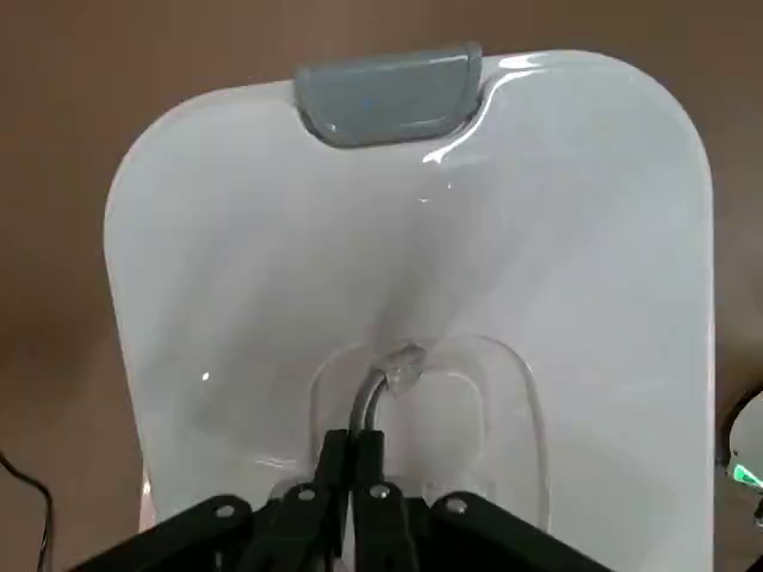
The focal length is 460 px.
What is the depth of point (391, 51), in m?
0.407
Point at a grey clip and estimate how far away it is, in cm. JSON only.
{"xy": [407, 95], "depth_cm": 15.9}
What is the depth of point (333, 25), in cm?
39.5
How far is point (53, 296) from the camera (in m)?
0.452
